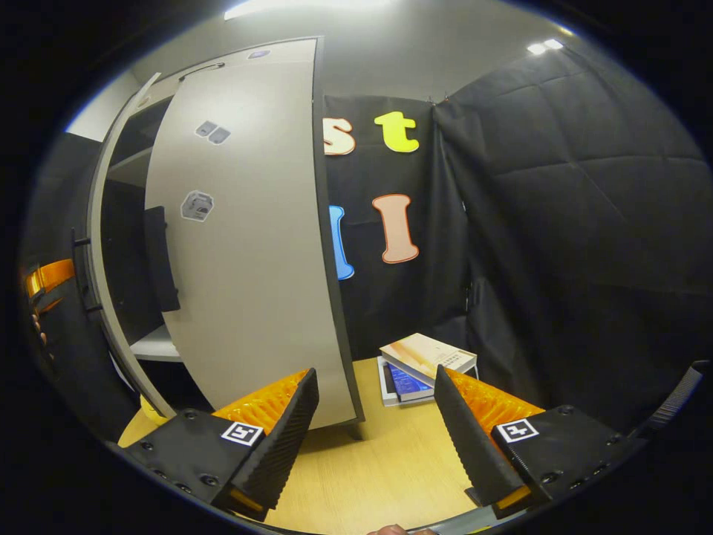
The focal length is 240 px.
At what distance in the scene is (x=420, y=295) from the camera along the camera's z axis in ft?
3.133

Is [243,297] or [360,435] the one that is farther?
[360,435]

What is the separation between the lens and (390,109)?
0.886 m

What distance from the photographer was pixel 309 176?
0.295 metres

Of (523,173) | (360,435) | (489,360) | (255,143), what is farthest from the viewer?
(489,360)

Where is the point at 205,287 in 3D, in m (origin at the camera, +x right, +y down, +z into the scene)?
(-0.188, 0.027, 0.249)

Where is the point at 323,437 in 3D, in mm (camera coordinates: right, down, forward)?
(-90, 458, 423)

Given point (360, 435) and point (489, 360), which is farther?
point (489, 360)

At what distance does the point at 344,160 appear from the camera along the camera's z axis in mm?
838

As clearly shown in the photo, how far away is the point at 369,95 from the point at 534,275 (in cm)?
115.1

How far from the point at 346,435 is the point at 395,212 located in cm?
85.9

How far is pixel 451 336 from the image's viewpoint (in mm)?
971

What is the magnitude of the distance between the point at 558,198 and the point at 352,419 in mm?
815

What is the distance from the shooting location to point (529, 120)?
44.3cm

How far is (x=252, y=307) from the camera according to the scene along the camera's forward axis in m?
0.280

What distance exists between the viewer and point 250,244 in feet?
0.888

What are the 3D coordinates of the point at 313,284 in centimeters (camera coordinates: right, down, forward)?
(-5.8, 2.6, 31.4)

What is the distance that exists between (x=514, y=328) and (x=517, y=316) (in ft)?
0.226

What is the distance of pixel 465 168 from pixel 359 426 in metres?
1.092

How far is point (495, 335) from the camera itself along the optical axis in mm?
836

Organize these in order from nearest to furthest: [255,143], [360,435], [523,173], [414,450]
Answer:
[255,143] < [414,450] < [360,435] < [523,173]

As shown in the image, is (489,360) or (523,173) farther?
(489,360)

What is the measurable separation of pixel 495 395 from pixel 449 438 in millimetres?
508
